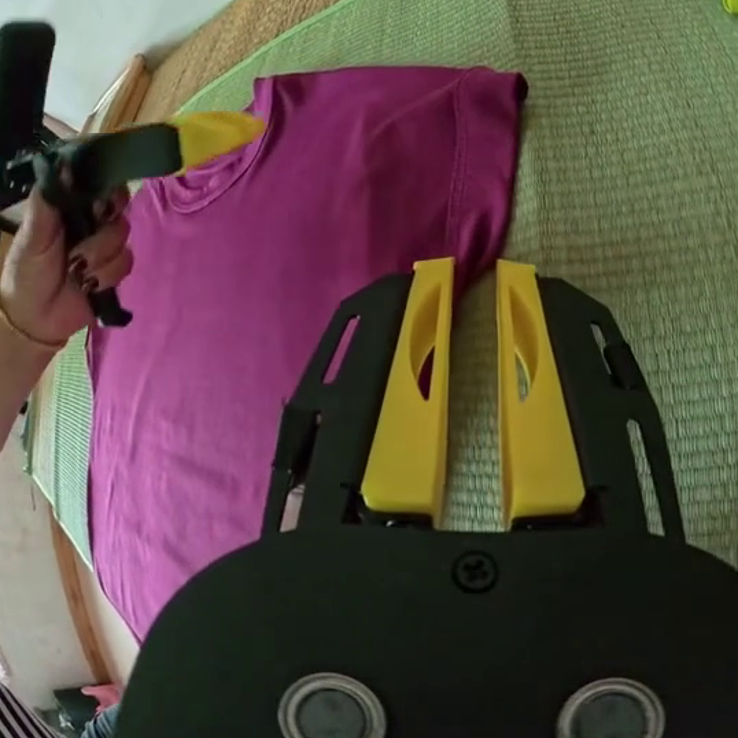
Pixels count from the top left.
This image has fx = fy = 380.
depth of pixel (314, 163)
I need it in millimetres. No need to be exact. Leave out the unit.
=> 349
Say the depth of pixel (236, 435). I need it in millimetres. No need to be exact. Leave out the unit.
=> 378
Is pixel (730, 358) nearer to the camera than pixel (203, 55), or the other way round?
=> pixel (730, 358)
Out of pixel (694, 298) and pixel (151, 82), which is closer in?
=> pixel (694, 298)
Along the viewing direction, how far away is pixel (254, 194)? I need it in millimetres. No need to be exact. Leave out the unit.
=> 403
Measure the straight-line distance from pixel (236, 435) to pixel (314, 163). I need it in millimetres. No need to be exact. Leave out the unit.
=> 276
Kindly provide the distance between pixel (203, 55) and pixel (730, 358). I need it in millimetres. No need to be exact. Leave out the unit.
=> 1001
